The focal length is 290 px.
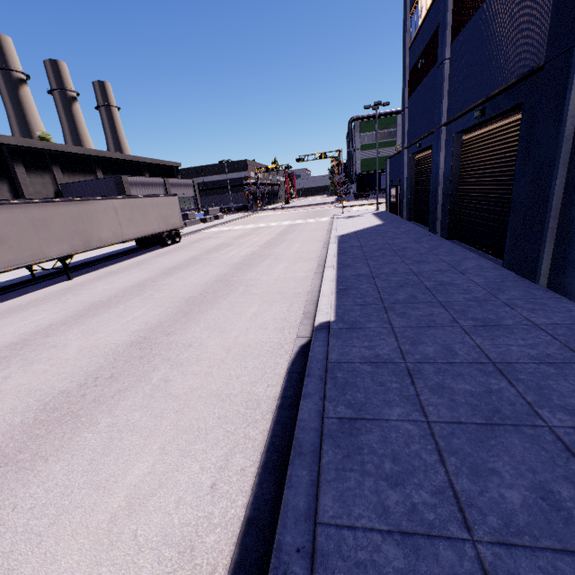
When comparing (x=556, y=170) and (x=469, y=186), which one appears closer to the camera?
(x=556, y=170)

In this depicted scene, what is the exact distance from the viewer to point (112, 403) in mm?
4840

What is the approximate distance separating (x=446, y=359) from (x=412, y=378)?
2.58ft

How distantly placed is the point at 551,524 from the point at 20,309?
14859mm

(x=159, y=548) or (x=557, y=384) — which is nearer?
(x=159, y=548)

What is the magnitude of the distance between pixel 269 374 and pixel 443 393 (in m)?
2.76

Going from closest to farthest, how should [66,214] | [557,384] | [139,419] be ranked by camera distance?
[557,384] → [139,419] → [66,214]

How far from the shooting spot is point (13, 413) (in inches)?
192

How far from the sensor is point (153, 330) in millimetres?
7602

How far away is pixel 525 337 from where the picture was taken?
492cm

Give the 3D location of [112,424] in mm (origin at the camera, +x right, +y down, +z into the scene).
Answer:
(-2654, 2081, 4367)

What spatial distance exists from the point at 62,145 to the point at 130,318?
115 feet

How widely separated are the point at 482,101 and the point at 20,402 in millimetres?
14149

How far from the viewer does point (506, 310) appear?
5.93 meters

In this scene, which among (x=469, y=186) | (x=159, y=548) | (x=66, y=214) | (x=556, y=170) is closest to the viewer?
(x=159, y=548)

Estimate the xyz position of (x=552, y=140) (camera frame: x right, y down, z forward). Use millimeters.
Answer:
(5806, -3223, 6309)

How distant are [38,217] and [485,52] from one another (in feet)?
61.8

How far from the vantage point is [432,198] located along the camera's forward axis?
14648mm

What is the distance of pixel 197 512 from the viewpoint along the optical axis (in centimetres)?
298

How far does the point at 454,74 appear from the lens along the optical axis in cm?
1180

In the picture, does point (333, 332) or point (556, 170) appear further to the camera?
point (556, 170)

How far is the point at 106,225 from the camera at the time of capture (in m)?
17.1

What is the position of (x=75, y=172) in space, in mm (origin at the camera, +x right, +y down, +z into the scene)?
(-25114, -13597, 34125)
